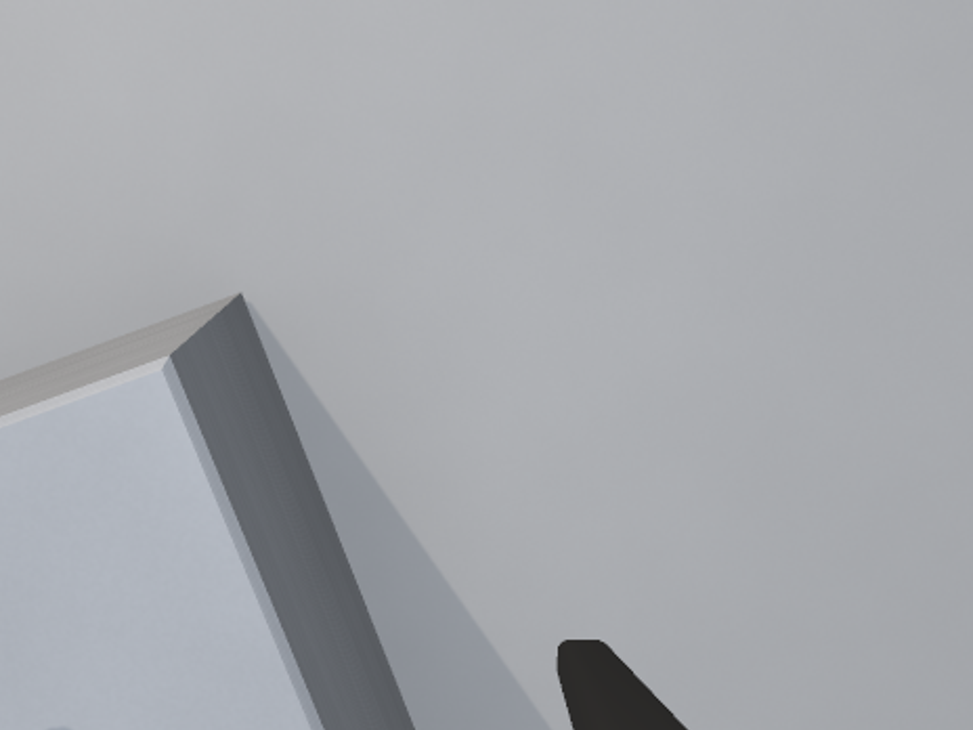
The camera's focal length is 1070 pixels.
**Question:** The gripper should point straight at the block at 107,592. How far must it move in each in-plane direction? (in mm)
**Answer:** Left by 21 mm / up by 6 mm.

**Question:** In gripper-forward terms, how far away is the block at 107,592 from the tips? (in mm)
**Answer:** 7 mm.

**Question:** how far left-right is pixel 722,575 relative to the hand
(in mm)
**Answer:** Right by 74 mm.

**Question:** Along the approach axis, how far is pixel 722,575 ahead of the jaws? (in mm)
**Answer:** 61 mm.

